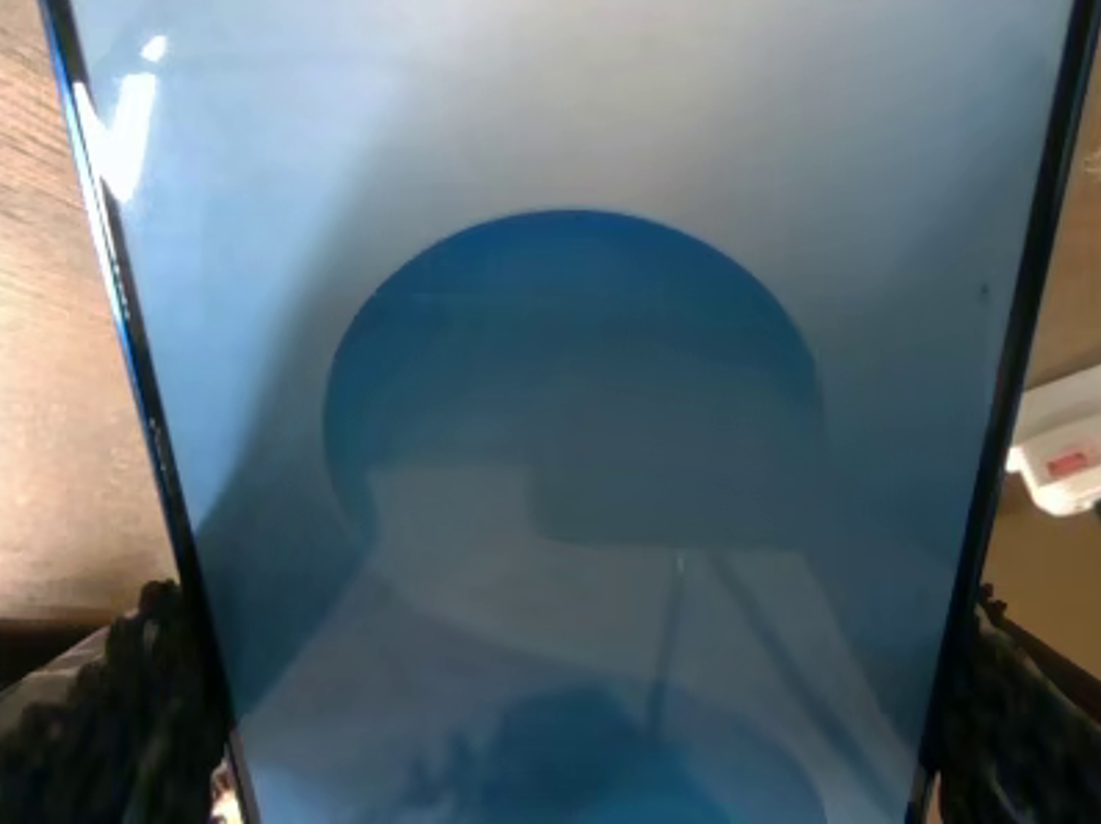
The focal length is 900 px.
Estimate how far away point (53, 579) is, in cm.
35.1
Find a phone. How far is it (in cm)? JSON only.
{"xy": [576, 117], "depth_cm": 6.8}
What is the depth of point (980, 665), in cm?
8.5
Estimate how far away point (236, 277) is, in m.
0.073
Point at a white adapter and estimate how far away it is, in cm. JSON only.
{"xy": [1074, 454], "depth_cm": 43.2}
